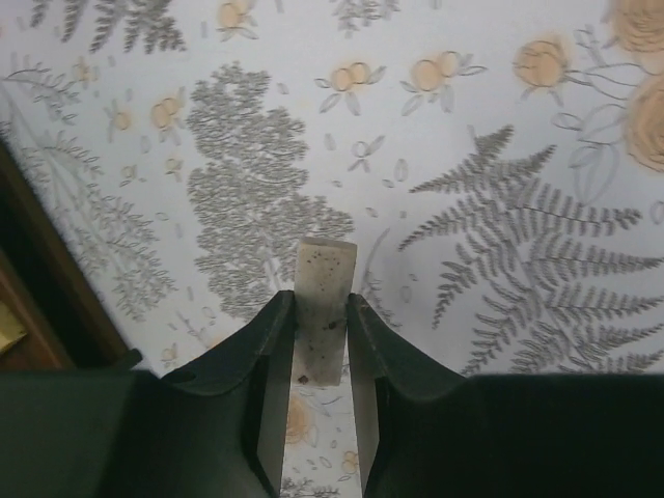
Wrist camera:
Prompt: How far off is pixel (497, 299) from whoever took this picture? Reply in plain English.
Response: Seen from the camera, pixel (497, 299) lies at a depth of 190 mm.

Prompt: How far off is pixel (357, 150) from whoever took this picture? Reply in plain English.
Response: Seen from the camera, pixel (357, 150) lies at a depth of 188 mm.

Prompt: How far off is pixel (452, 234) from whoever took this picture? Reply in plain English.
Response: Seen from the camera, pixel (452, 234) lies at a depth of 187 mm.

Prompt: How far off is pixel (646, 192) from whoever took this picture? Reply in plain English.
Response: Seen from the camera, pixel (646, 192) lies at a depth of 164 mm.

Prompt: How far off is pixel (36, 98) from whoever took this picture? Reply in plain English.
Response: Seen from the camera, pixel (36, 98) lies at a depth of 222 mm.

